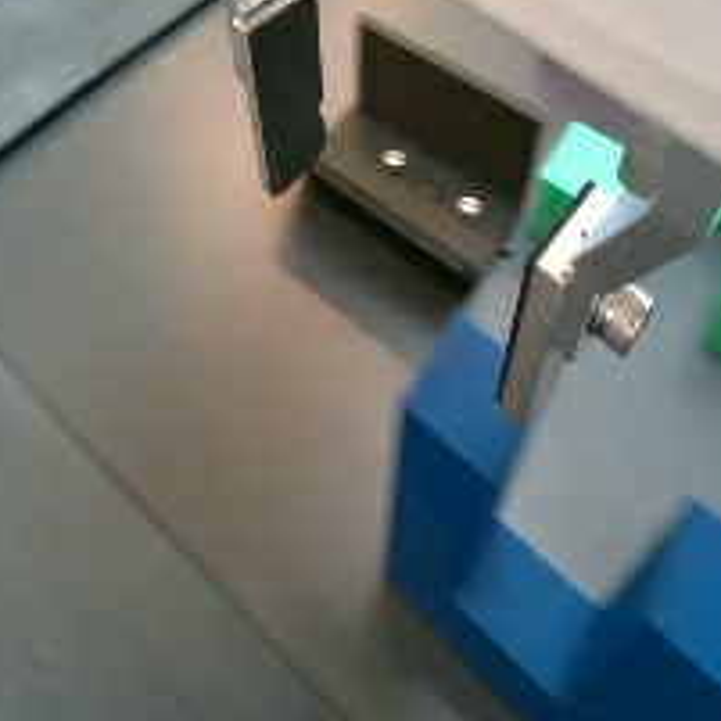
Which is further into the scene, the point at column 170, row 464 or the point at column 138, row 708?
=> the point at column 170, row 464
How far off is the point at column 493, row 30 from whoever took this picture?
=> 41.3 cm
The point at column 105, row 37 vs the point at column 270, row 719, which is nearer the lens?
=> the point at column 270, row 719
So how far away from us is the point at column 475, row 547 in this picture?
=> 17.3 cm
How far is the point at column 181, row 457 from me, looking through this camera?
=> 25.3 cm
